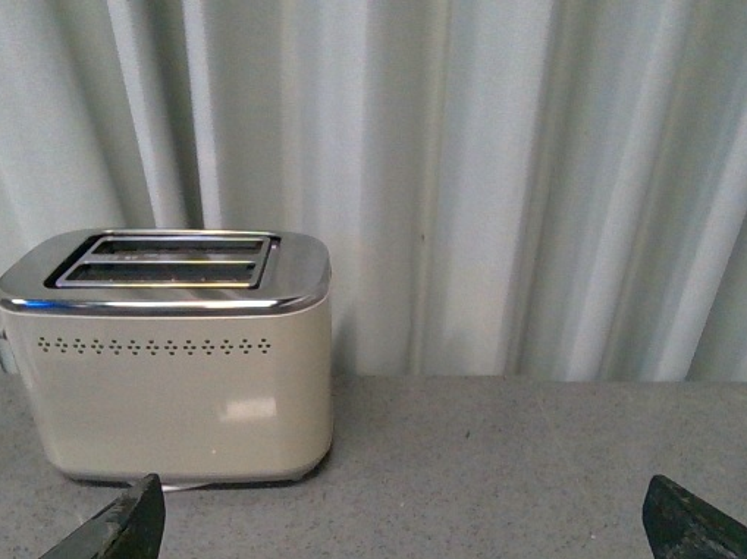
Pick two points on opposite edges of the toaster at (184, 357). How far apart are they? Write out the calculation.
Actual span ~ 23.5 cm
Edge pixels: (15, 357), (329, 357)
Apparent span = 329 - 15 = 314 px
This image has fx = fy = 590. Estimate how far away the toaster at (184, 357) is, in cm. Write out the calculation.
Distance from the camera = focal length * actual span / apparent span = 590 * 23.5 / 314 = 44.2 cm
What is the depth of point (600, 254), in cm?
59.9
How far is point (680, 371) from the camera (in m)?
0.672
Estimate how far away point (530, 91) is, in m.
0.508
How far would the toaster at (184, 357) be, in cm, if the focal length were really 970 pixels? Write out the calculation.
Distance from the camera = focal length * actual span / apparent span = 970 * 23.5 / 314 = 72.6 cm
